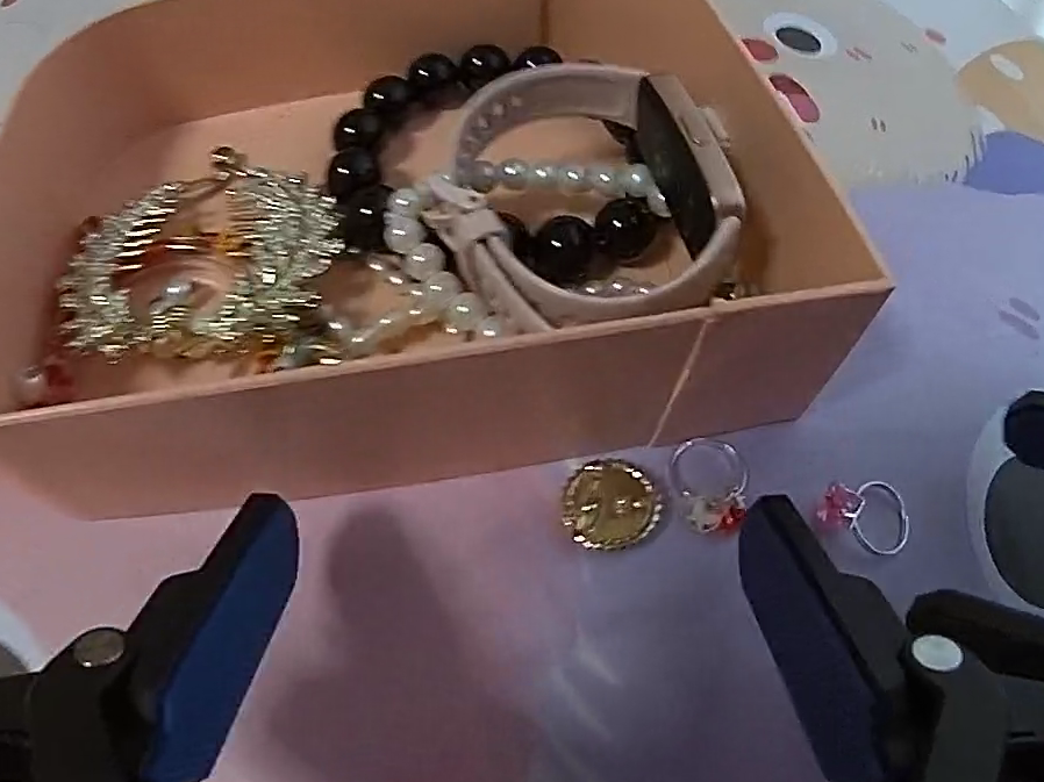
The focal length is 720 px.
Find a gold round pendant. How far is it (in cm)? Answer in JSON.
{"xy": [614, 500], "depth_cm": 13.7}
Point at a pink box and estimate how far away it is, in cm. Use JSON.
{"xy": [129, 107], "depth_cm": 18.6}
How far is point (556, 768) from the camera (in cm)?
11.1
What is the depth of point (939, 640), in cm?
7.1
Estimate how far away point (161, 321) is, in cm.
14.7
